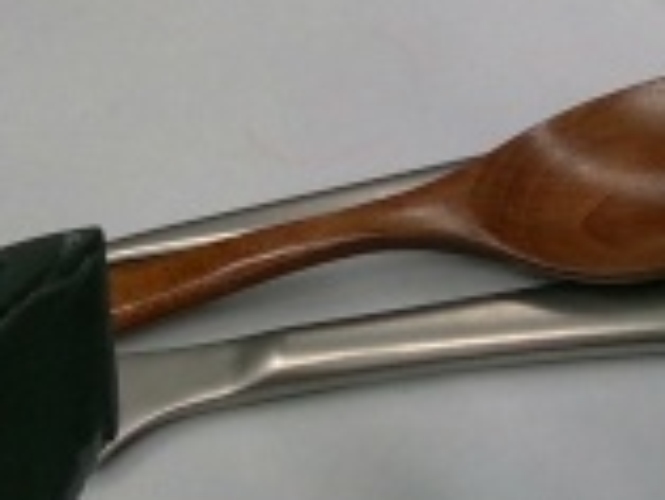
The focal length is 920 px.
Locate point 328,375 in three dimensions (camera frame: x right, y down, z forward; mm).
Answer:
(0, 20, 152)

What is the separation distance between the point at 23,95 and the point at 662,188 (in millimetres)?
158

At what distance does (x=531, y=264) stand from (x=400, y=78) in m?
0.066

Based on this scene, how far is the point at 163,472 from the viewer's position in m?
0.156

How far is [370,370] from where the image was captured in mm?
151

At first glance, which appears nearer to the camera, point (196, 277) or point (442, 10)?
point (196, 277)

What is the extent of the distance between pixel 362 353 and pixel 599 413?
0.039 m

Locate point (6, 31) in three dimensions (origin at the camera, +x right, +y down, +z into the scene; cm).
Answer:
(-8.4, -5.7, 25.0)

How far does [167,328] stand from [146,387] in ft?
0.045

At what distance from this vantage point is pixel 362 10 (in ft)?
0.689

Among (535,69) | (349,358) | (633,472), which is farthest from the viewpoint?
(535,69)

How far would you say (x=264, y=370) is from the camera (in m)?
0.154

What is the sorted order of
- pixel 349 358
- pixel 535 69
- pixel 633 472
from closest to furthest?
pixel 633 472, pixel 349 358, pixel 535 69

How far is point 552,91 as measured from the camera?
0.177 meters

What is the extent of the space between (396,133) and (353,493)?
7.3 cm

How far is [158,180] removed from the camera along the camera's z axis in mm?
198

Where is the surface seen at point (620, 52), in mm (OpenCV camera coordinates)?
(58, -39, 177)

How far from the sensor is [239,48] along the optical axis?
0.709ft

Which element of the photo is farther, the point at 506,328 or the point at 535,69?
the point at 535,69

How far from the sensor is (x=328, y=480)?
14.5cm

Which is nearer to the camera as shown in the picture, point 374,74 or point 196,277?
point 196,277

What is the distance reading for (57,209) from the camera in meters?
0.202
